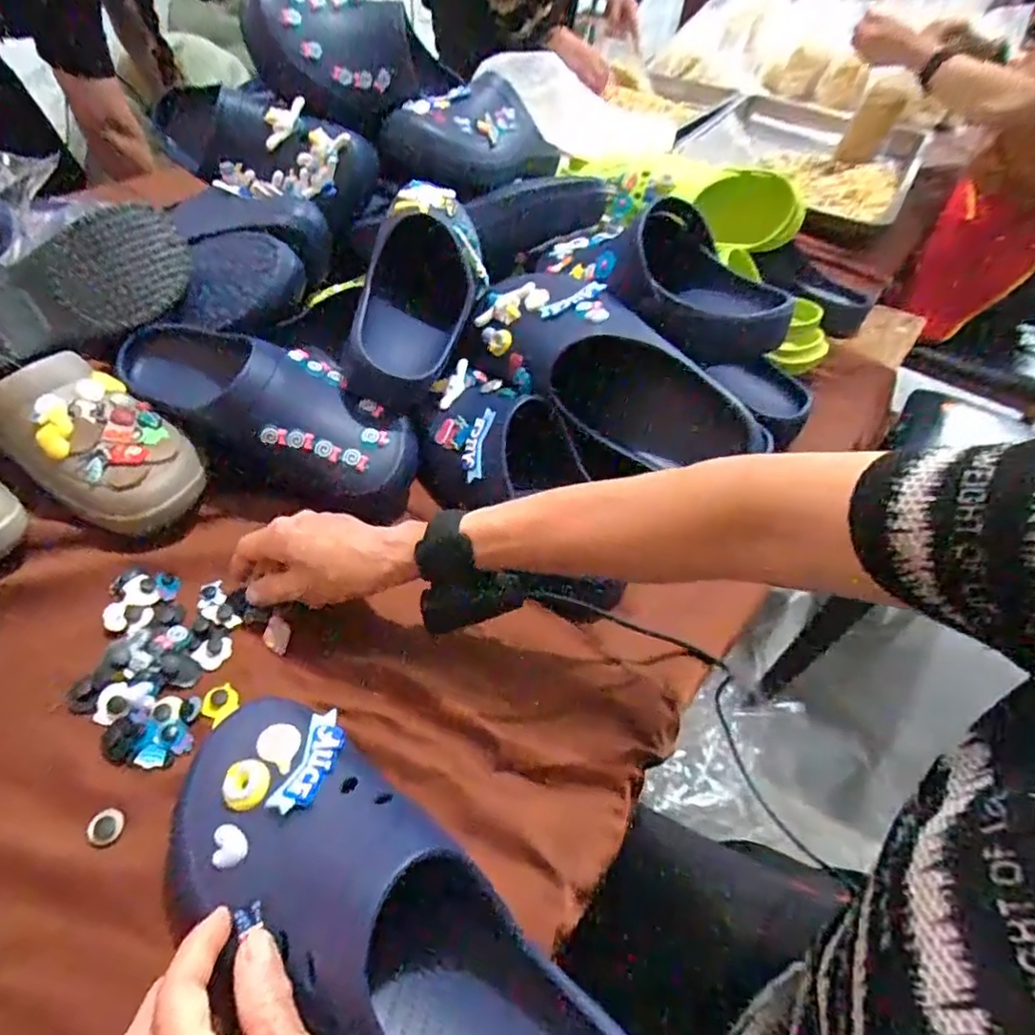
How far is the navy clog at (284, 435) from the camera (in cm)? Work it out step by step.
Edge pixels: (129, 335), (404, 510)
True span ≈ 28.9 cm
Apparent span = sqrt((404 - 129)^2 + (510 - 335)^2) = 326 px
Focal length ≈ 620 px
Distance from the camera = focal length * true span / apparent span = 620 * 28.9 / 326 = 55.0 cm
